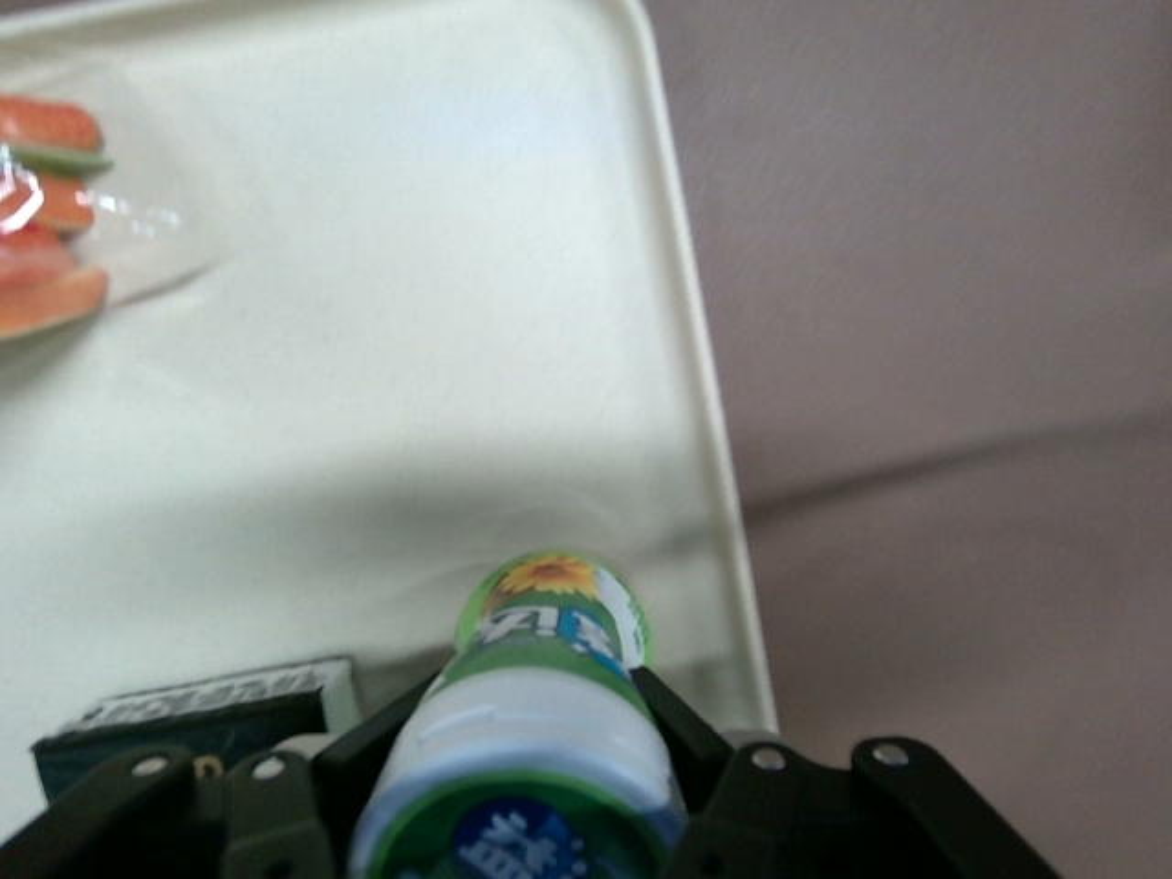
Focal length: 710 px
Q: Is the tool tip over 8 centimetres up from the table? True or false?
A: false
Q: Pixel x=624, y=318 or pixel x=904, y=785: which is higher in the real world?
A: pixel x=904, y=785
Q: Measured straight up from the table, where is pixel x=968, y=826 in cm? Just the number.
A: 11.1
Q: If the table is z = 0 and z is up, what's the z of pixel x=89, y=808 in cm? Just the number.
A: 10.4
